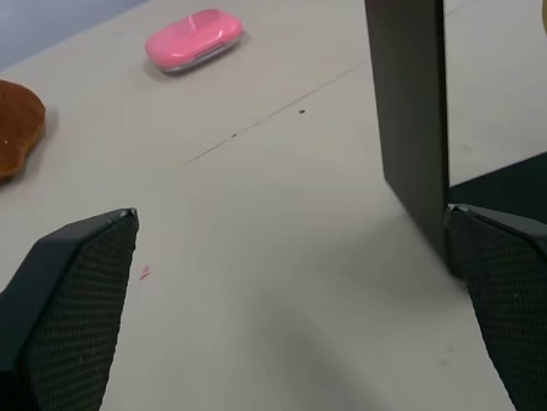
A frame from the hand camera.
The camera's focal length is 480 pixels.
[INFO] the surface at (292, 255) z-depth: 20.3 cm
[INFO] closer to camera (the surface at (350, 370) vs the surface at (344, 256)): the surface at (350, 370)
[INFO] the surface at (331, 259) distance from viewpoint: 19.5 cm
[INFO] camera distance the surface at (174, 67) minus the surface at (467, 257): 27.6 cm
